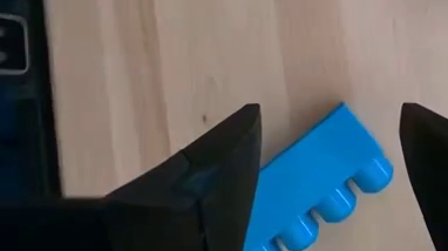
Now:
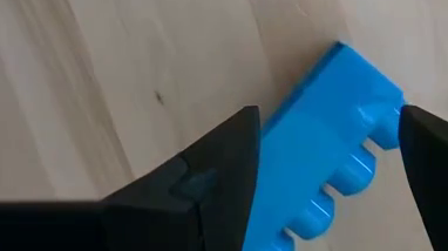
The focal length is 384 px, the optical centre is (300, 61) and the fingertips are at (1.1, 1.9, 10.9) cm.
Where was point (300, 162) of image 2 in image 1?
[296, 187]
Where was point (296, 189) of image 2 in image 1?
[288, 207]
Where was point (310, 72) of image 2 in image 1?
[317, 122]
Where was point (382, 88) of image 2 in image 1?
[367, 145]
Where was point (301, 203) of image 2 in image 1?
[291, 219]
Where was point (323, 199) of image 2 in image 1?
[309, 221]
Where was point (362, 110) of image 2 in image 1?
[349, 158]
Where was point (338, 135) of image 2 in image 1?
[328, 172]
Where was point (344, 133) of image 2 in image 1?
[332, 171]
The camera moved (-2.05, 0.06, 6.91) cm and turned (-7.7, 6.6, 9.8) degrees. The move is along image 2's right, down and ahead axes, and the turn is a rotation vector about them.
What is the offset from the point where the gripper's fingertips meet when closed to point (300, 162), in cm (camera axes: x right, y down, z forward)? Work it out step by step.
In image 1: (296, 187)
Lens distortion: small
With the camera's turn undone = (296, 187) rotated by (7.7, -6.6, -9.8) degrees = (269, 135)
Disparity in x = 269 - 300 = -31 px
Pixels from centre = 269 - 300 = -31 px
Depth = (focal length × move right - pixels from centre × move ahead) / disparity = (384 × (-2.05) - (-31) × 6.91) / (-31) = (-787.2 - (-214.21)) / (-31) = -572.99 / (-31) = 18.5 cm
Right of the camera = (x - centre x) × depth / focal length = (300 - 300) × 18.5 / 384 = 0.0 cm
Down from the camera = (y - centre y) × depth / focal length = (162 - 61) × 18.5 / 384 = 4.9 cm
From the fingertips = (right, down, depth) - fingertips = (0.0, 4.9, 18.5) - (1.1, 1.9, 10.9) = (-1.1, 3.0, 7.6) cm
Would the fingertips close on that exact spot? no
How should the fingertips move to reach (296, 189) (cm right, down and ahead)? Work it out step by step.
In image 1: (288, 207)
Lens distortion: small
With the camera's turn undone = (288, 207) rotated by (7.7, -6.6, -9.8) degrees = (265, 155)
Disparity in y = 155 - 189 = -34 px
Pixels from centre = 155 - 61 = 94 px
Depth = (focal length × move down - pixels from centre × move ahead) / disparity = (384 × 0.06 - 94 × 6.91) / (-34) = (23.04 - 649.54) / (-34) = -626.5 / (-34) = 18.4 cm
Right of the camera = (x - centre x) × depth / focal length = (296 - 300) × 18.4 / 384 = -0.2 cm
Down from the camera = (y - centre y) × depth / focal length = (189 - 61) × 18.4 / 384 = 6.1 cm
From the fingertips = (right, down, depth) - fingertips = (-0.2, 6.1, 18.4) - (1.1, 1.9, 10.9) = (-1.3, 4.2, 7.5) cm
Would the fingertips close on that exact spot? no
